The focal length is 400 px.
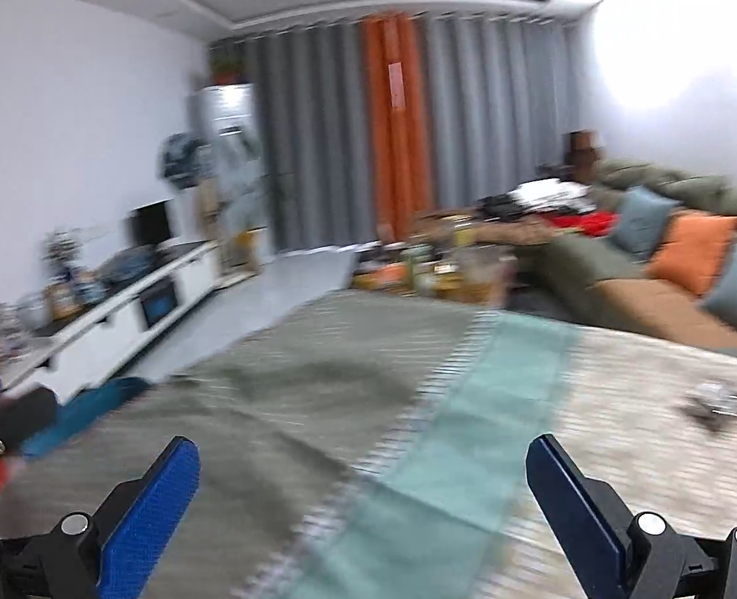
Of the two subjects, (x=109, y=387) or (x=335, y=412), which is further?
(x=109, y=387)

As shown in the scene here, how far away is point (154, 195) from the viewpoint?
103.14 inches

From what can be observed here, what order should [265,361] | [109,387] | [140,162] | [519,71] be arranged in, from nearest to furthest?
1. [265,361]
2. [109,387]
3. [140,162]
4. [519,71]

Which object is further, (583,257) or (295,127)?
(295,127)

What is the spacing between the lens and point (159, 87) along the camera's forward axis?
8.391 feet

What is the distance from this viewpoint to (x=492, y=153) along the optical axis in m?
3.380

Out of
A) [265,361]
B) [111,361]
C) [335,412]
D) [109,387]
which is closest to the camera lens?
[335,412]

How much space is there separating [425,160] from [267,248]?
1642 millimetres

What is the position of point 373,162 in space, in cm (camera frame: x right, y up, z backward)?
(4.5, 125.5, -351.0)

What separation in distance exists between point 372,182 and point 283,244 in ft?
3.429

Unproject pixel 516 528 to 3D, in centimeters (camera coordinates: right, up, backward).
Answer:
(7.9, -12.0, -17.6)

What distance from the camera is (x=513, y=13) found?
111.31 inches

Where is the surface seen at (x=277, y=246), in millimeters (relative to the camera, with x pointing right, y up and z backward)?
(-885, 520, -3823)

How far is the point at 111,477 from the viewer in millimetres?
214

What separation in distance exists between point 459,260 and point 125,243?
220.5 cm

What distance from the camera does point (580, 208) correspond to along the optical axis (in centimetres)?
248.9

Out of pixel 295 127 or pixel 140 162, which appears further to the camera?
pixel 295 127

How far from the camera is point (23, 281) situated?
1438 millimetres

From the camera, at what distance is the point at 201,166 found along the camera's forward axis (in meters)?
2.901

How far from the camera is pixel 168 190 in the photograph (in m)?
2.784

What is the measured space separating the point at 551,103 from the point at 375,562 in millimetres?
3938

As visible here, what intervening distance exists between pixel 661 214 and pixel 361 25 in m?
2.980

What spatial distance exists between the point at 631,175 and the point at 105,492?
2807 mm
